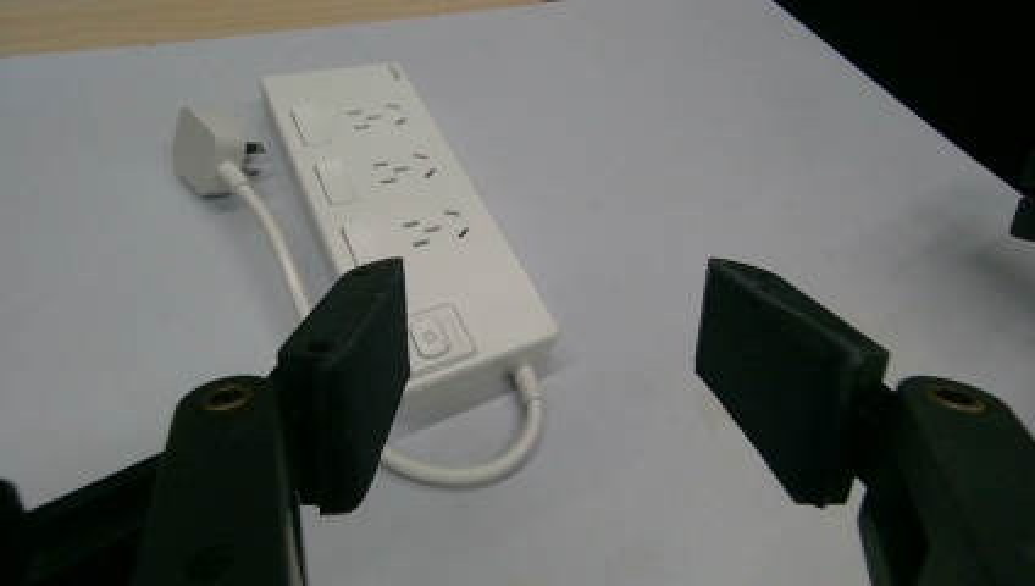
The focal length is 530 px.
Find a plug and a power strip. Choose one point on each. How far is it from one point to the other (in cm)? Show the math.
Plug: at (211, 145), depth ≈ 25.6 cm
Power strip: at (394, 201), depth ≈ 27.1 cm
Difference in the image plane ≈ 9.0 cm
Depth difference = 27.1 - 25.6 = 1.5 cm
Straight-line distance = sqrt(difference in the image plane^2 + depth difference^2) = sqrt(9.0^2 + 1.5^2) = 9.1 cm
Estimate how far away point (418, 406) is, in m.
0.23
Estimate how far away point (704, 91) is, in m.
0.43
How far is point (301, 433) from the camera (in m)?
0.07
